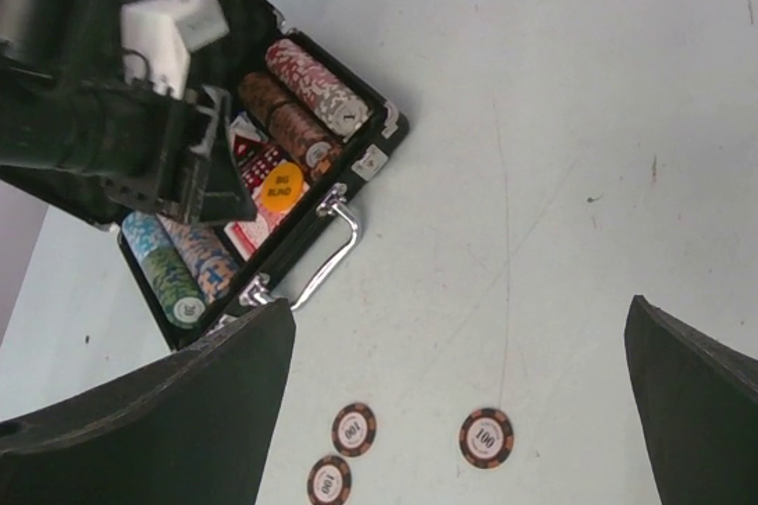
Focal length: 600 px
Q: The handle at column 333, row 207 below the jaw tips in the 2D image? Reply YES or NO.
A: NO.
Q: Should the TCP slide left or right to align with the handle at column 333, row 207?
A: The handle at column 333, row 207? left.
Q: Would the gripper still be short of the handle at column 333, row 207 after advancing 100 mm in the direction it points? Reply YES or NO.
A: YES.
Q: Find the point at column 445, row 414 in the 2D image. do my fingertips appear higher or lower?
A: The fingertips are higher in the 2D image.
